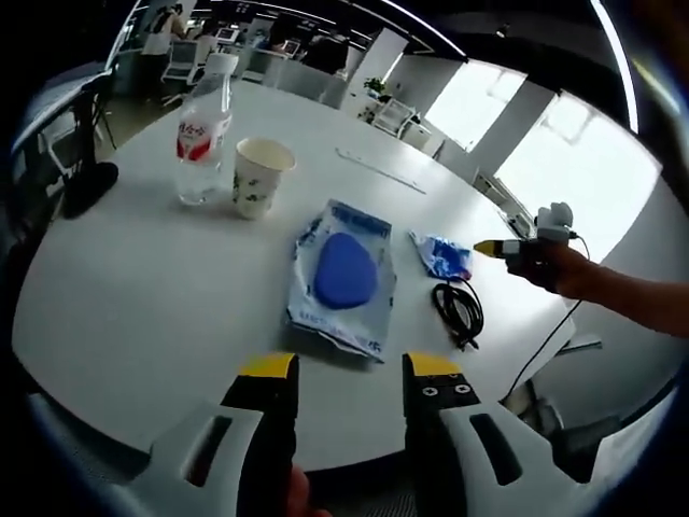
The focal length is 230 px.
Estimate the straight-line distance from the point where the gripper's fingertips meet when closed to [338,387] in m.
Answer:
0.084

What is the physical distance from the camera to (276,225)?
0.879 feet

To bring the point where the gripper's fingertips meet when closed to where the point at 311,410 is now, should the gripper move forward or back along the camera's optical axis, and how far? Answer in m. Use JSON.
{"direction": "forward", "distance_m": 0.029}

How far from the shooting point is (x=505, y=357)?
322mm

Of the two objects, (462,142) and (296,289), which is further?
(462,142)

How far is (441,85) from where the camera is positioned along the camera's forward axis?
11.544 feet

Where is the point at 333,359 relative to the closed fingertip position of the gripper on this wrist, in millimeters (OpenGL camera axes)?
(-14, -43, -70)

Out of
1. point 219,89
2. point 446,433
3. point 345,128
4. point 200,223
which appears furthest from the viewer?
point 345,128

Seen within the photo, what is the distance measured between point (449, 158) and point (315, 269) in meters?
1.622

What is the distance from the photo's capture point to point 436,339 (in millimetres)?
272

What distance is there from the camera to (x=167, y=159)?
0.238 meters

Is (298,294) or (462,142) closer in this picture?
(298,294)

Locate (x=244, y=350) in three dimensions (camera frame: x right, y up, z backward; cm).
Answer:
(-8.7, -7.6, -16.1)

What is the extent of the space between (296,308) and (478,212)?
97.2cm

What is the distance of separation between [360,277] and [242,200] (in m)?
0.162

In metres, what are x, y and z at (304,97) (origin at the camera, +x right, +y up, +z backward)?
(-0.229, 0.773, -0.889)

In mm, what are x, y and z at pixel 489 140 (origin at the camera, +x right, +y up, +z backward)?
(2009, 1700, -2555)

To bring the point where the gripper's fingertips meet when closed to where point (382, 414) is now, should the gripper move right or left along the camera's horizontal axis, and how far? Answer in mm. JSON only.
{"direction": "right", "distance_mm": 32}

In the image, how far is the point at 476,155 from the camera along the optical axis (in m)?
2.757

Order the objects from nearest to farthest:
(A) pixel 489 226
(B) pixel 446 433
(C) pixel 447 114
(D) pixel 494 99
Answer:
(B) pixel 446 433 < (A) pixel 489 226 < (D) pixel 494 99 < (C) pixel 447 114

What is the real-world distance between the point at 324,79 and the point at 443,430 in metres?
1.271

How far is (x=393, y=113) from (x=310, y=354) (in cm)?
354.6

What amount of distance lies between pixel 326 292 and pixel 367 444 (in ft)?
0.511

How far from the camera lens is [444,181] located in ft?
2.988

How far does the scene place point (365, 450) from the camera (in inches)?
5.68

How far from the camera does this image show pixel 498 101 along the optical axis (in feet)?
7.862
